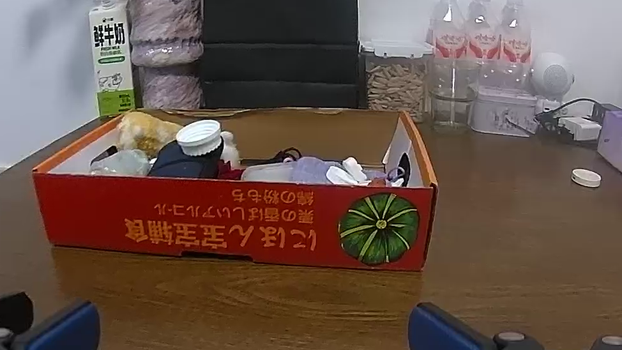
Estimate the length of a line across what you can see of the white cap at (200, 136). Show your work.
Real span ~ 4.0 cm
Opposite edges: (179, 144), (221, 130)
Span in pixels = sqrt((221 - 179)**2 + (144 - 130)**2) = 44 px
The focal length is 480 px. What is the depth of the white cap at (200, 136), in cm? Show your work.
Distance from the camera = focal length * real span / span in pixels = 480 * 4.0 / 44 = 43.6 cm
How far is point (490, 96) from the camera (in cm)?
67.7
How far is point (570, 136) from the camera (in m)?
0.658
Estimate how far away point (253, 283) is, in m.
0.351
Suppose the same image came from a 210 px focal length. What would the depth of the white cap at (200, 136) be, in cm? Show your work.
Distance from the camera = focal length * real span / span in pixels = 210 * 4.0 / 44 = 19.1 cm
